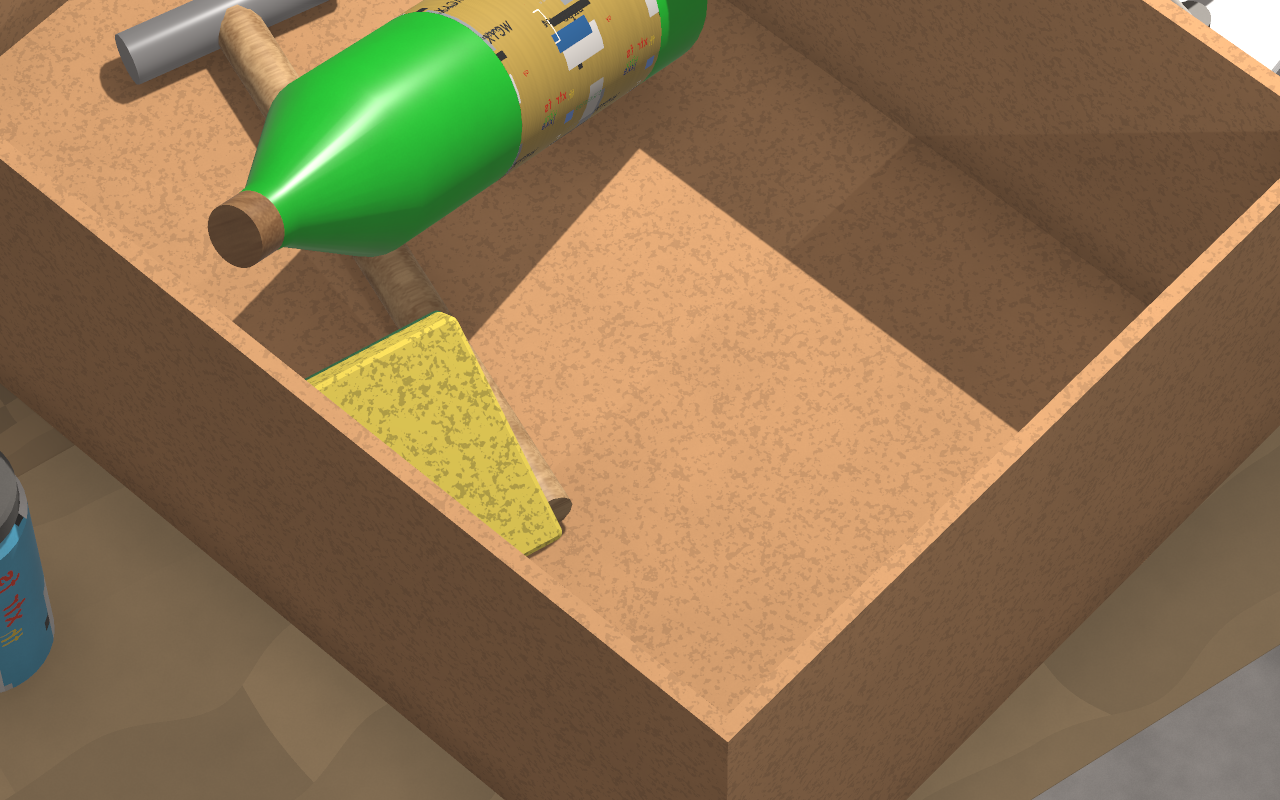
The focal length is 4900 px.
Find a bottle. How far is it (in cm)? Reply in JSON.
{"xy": [437, 116], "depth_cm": 217.6}
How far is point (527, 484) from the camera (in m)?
2.180
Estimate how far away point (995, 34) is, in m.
2.236
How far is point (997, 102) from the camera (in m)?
2.276
